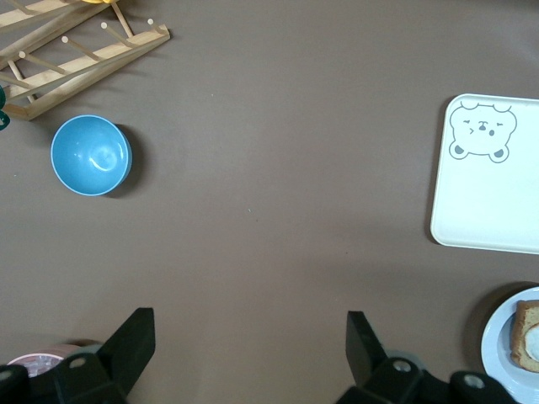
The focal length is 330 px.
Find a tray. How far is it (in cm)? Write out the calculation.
Location: (485, 208)
Opposite edges: (483, 248), (497, 97)
Size in the image = sqrt((497 - 483)**2 + (248 - 97)**2) = 152 px
True size ~ 26.6 cm
Depth = focal length * true size / size in the image = 330 * 26.6 / 152 = 57.8 cm
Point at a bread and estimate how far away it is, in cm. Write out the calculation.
Location: (525, 334)
Opposite edges: (524, 300), (524, 369)
Size in the image = 369 - 300 = 69 px
True size ~ 11.6 cm
Depth = focal length * true size / size in the image = 330 * 11.6 / 69 = 55.5 cm
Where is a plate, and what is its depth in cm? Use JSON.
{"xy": [520, 382], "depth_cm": 58.1}
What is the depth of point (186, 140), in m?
0.588
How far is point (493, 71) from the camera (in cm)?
56.1
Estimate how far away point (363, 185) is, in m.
0.585
